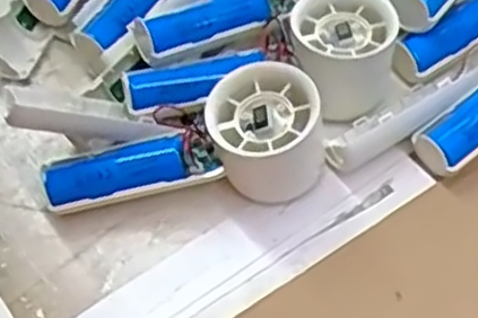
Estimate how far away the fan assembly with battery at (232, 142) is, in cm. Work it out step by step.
Endpoints: (42, 169), (325, 156)
Physical size ≈ 14.9 cm
Size in the image = √((325 − 42)² + (169 − 156)²) = 283 px
Focal length ≈ 810 px
Distance = focal length × physical size / size in the image = 810 × 14.9 / 283 = 42.6 cm
